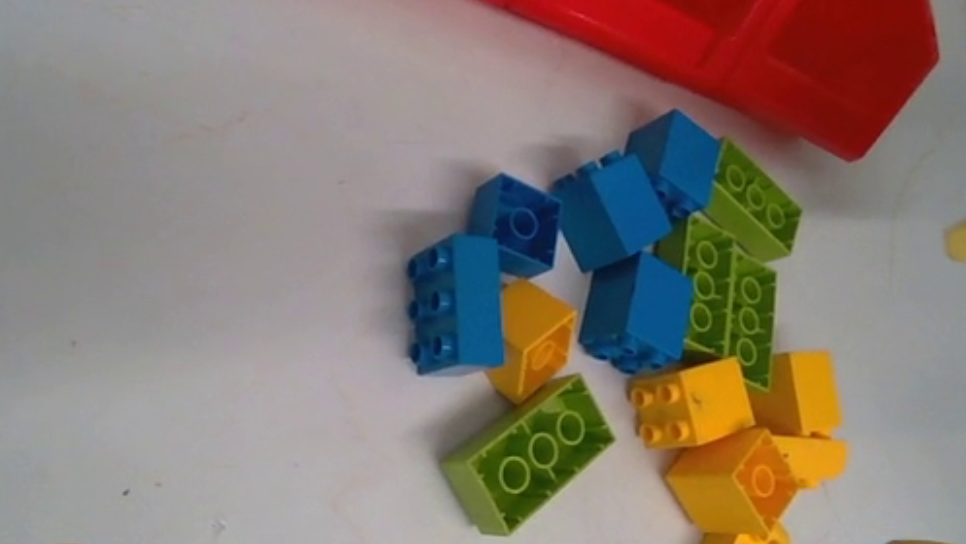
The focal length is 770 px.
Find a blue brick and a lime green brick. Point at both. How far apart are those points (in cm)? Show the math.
Blue brick: pixel (457, 292), depth: about 27.1 cm
Lime green brick: pixel (694, 247), depth: about 35.3 cm
Gap in the image plane: about 11.0 cm
Depth gap = 35.3 - 27.1 = 8.2 cm
Straight-line distance = sqrt(gap in the image plane^2 + depth gap^2) = sqrt(11.0^2 + 8.2^2) = 13.7 cm
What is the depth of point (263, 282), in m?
0.267
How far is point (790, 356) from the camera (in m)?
0.361
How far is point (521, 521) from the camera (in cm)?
27.3
